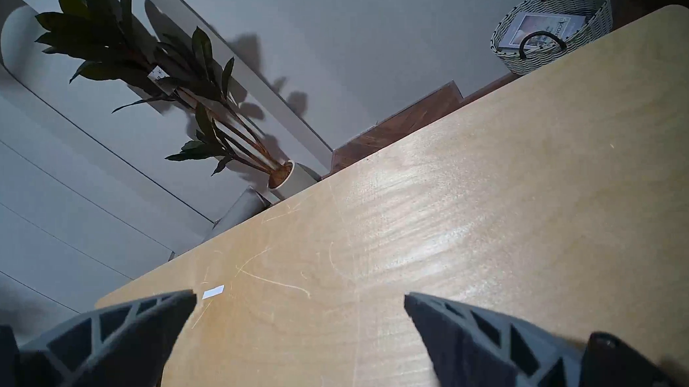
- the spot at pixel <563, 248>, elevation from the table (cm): 0.0
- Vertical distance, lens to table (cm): 18.0
